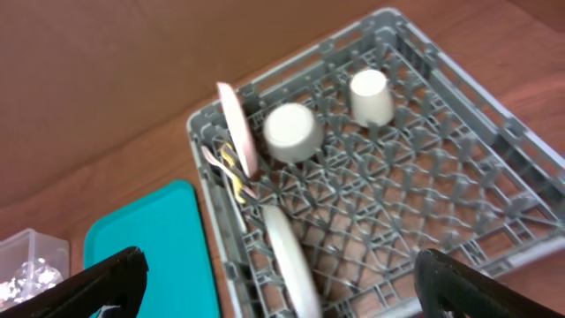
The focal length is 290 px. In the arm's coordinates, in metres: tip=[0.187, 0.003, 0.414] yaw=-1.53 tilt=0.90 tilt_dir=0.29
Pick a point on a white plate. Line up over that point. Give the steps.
White plate: pixel (293, 265)
Going straight down, the gripper lands at: (358, 285)
Error right in the picture: about -0.058 m
Error up in the picture: about 0.017 m
Picture right, in the arm's axes = (cos(yaw), sin(yaw)) = (cos(-1.53), sin(-1.53)) = (0.041, -0.999)
Picture up, in the arm's axes = (-sin(yaw), cos(yaw)) = (0.999, 0.041)
Move = error right * picture right + error up * picture up = -0.058 * (0.041, -0.999) + 0.017 * (0.999, 0.041) = (0.015, 0.059) m
Goal = tip + move = (0.187, 0.003) + (0.015, 0.059) = (0.202, 0.062) m
Distance to move = sqrt(0.015^2 + 0.059^2) = 0.061 m
Lined up already (within 0.02 m)? 0.061 >= 0.02, so no
